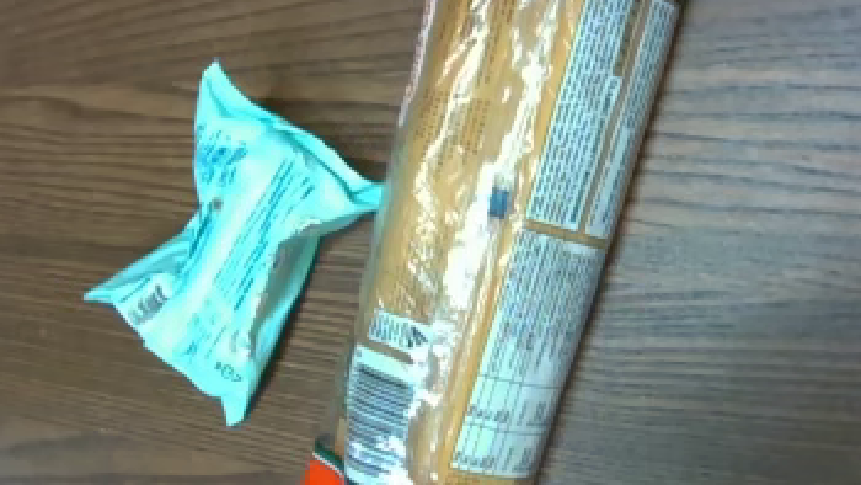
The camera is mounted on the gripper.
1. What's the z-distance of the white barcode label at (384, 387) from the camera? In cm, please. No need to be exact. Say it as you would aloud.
Twenty-six centimetres.
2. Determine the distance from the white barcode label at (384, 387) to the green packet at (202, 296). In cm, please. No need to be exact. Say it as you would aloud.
Nine centimetres.
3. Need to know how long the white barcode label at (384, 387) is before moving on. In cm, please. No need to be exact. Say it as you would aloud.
Four centimetres.
